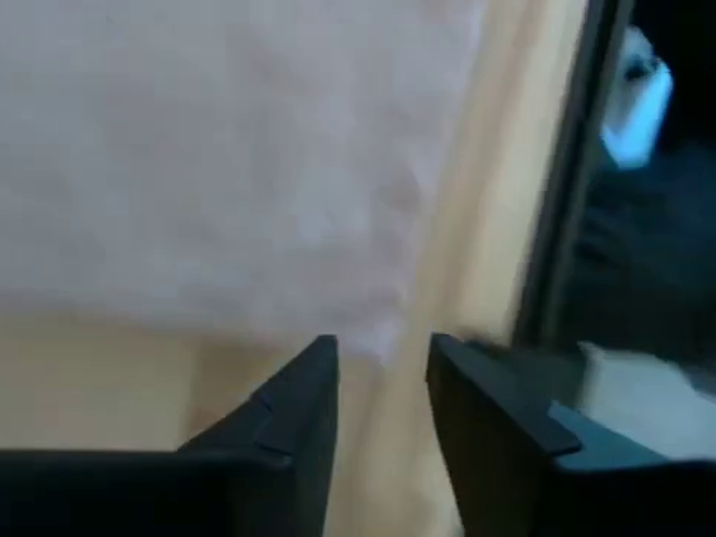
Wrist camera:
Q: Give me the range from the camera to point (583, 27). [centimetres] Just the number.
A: 16.2
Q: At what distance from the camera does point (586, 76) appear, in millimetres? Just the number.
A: 165
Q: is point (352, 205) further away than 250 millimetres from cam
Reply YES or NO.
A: NO.
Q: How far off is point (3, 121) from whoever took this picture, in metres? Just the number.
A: 0.097
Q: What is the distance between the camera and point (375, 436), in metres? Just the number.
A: 0.149
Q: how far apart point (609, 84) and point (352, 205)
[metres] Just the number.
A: 0.104
